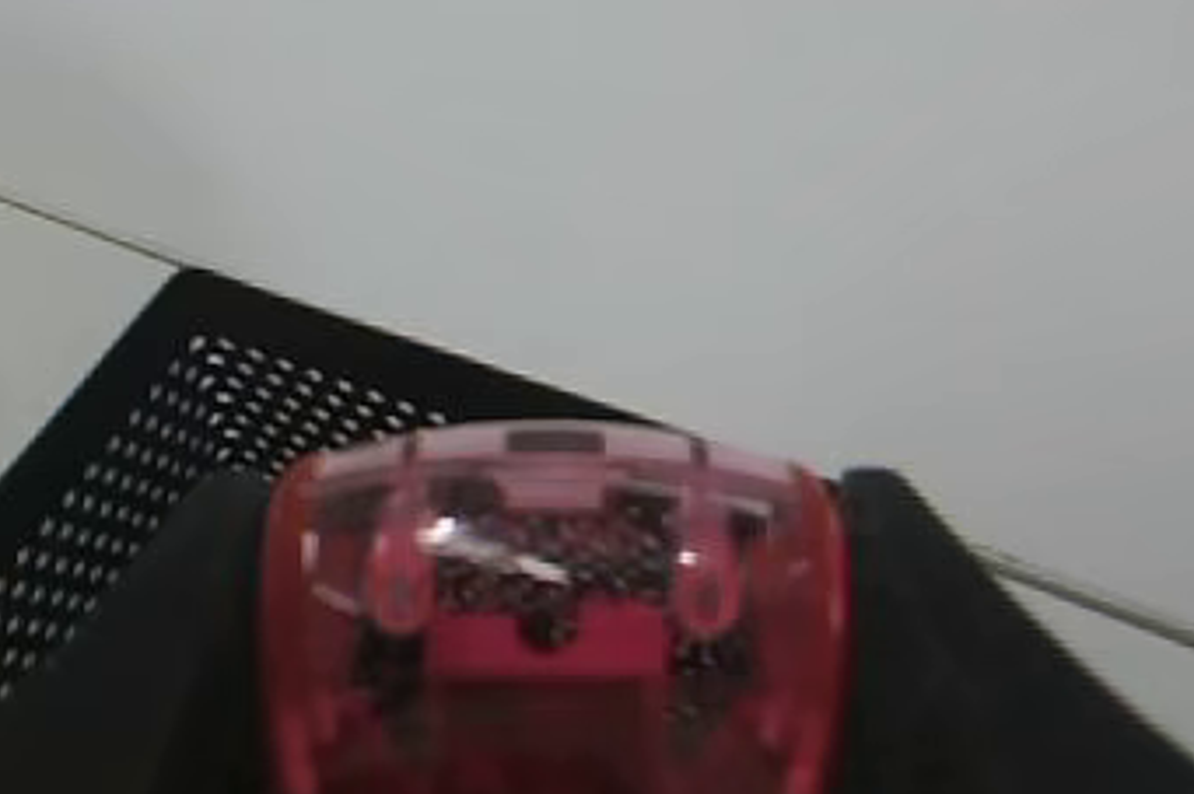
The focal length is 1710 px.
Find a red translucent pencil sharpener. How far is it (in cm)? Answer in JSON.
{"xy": [551, 732], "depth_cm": 9.7}
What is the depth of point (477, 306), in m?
0.307
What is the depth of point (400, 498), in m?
0.102
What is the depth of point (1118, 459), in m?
0.270
